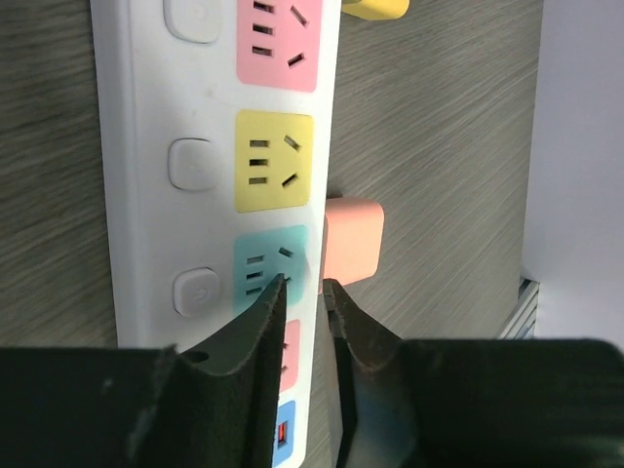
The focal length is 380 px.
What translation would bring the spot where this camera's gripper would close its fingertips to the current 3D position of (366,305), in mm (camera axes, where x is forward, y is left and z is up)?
(104, -38, -28)

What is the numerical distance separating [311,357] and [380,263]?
0.099 meters

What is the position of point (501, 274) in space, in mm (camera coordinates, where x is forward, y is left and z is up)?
(424, -210, -43)

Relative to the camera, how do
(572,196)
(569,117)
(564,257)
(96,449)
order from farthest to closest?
(564,257), (572,196), (569,117), (96,449)

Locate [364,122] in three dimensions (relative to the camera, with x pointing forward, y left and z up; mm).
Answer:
(206, -28, 61)

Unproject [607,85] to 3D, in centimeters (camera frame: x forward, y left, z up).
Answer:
(36.9, -28.8, 14.7)

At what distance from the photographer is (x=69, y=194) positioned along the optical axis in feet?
0.396

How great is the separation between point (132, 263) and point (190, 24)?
2.60 inches

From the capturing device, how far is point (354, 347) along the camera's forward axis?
79 mm

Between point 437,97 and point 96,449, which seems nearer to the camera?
point 96,449

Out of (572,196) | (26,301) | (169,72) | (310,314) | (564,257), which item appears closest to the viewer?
(169,72)

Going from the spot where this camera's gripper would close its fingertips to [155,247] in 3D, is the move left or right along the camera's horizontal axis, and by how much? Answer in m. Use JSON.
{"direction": "left", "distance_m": 0.042}

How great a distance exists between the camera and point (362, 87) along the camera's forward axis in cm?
19.8

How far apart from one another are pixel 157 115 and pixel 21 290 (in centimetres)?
7.2

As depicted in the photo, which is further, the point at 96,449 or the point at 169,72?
the point at 169,72

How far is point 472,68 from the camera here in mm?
269

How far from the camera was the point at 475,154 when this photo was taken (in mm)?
305

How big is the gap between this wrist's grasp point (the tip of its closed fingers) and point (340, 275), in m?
0.031

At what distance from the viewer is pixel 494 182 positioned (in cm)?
34.5

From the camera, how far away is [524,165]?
38.5cm

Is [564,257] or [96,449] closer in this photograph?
[96,449]

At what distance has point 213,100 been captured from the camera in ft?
0.359

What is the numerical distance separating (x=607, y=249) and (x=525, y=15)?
30.6cm

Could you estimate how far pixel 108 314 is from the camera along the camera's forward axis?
13.9cm

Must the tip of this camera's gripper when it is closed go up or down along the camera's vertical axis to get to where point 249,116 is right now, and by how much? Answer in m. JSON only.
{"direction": "up", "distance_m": 0.055}

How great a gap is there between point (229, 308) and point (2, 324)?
2.72 inches

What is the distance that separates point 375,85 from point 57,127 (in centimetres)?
15.1
